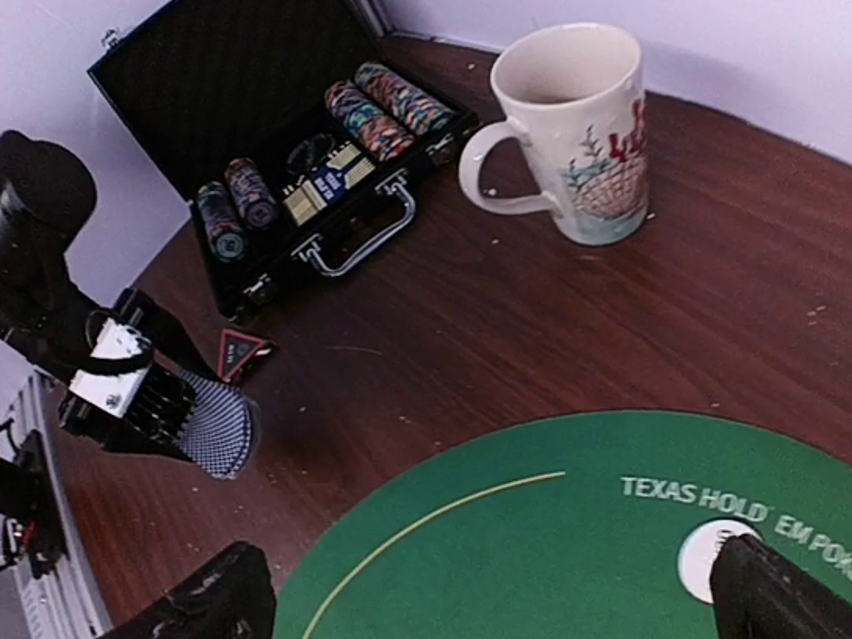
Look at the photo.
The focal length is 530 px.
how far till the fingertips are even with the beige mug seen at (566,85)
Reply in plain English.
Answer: The along-axis distance from the fingertips to the beige mug seen at (566,85) works out to 30.5 cm.
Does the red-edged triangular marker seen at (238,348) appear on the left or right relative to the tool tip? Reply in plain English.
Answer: To reach the red-edged triangular marker seen at (238,348), the hand has to go left.
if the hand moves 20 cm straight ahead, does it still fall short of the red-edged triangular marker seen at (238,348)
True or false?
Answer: true
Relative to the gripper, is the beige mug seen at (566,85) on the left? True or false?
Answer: false
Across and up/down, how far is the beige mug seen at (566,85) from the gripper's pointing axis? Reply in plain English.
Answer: To center the beige mug seen at (566,85) on the tool axis, the gripper moves 5.4 cm to the right and 8.2 cm up.
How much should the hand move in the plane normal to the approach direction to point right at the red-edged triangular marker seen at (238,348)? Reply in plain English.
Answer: To line the gripper up with the red-edged triangular marker seen at (238,348) in its own frame, it should move 21.8 cm to the left and 13.0 cm down.
